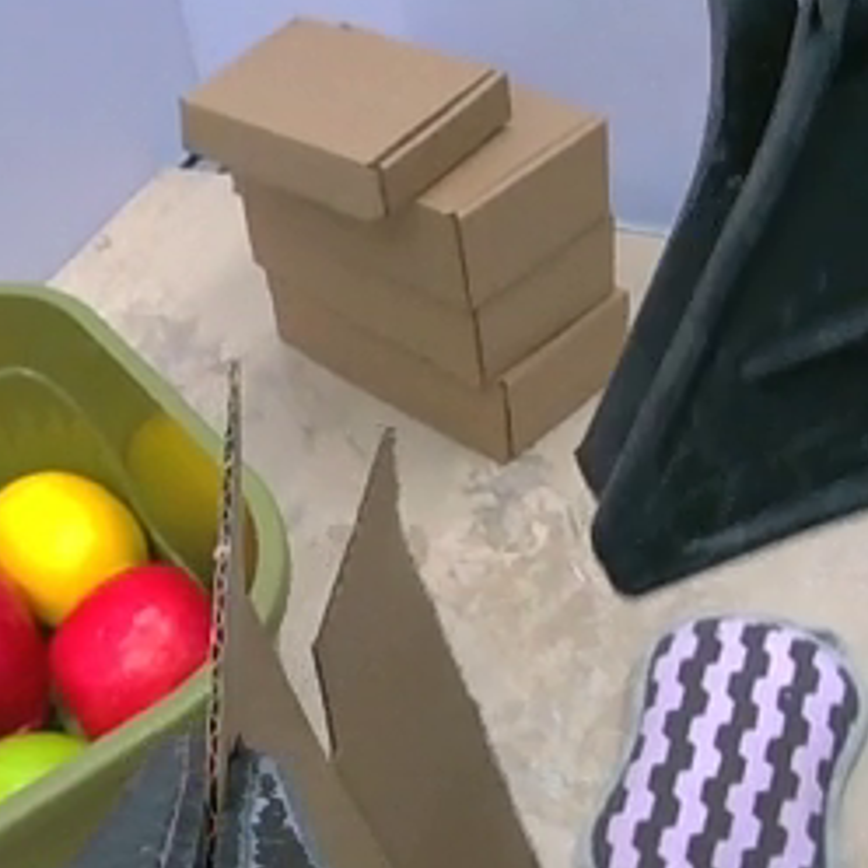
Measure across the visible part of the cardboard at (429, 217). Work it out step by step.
Real size ≈ 13.8 cm
Endpoints: (325, 250), (606, 163)
Size in pixels = sqrt((606 - 325)^2 + (250 - 163)^2) = 294 px
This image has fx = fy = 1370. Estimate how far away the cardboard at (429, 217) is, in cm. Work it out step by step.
Distance = focal length * real size / size in pixels = 1370 * 13.8 / 294 = 64.3 cm
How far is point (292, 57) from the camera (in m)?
0.645
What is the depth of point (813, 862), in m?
0.495
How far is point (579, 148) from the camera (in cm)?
60.3
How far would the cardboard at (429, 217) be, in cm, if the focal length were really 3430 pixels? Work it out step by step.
Distance = focal length * real size / size in pixels = 3430 * 13.8 / 294 = 161.0 cm
